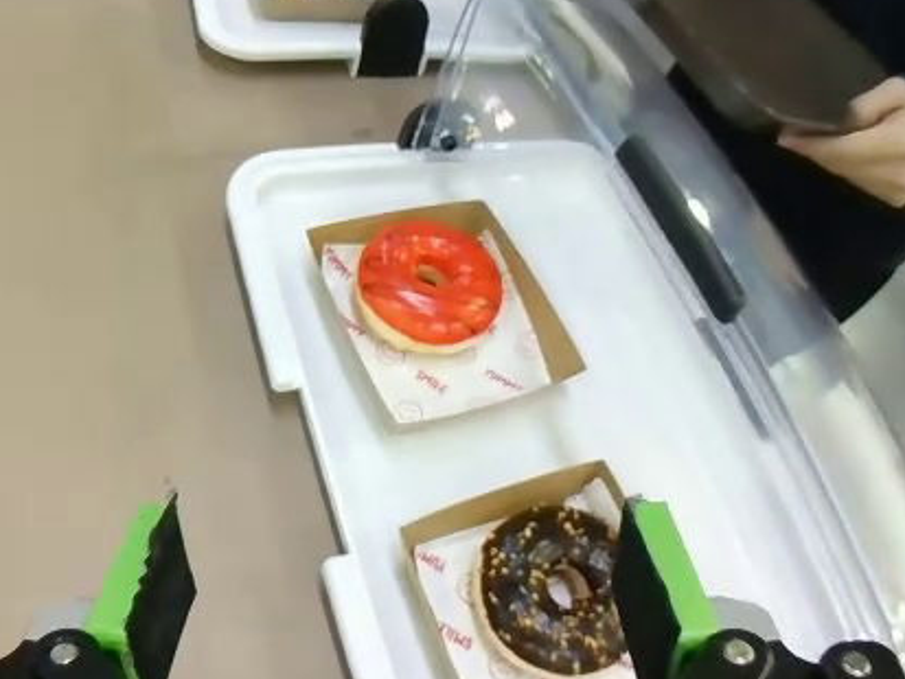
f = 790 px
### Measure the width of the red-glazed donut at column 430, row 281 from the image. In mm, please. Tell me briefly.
The red-glazed donut at column 430, row 281: about 87 mm.

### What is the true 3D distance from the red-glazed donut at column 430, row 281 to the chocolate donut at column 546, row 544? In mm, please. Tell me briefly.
~183 mm

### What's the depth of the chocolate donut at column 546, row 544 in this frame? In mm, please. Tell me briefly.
Maybe 387 mm.

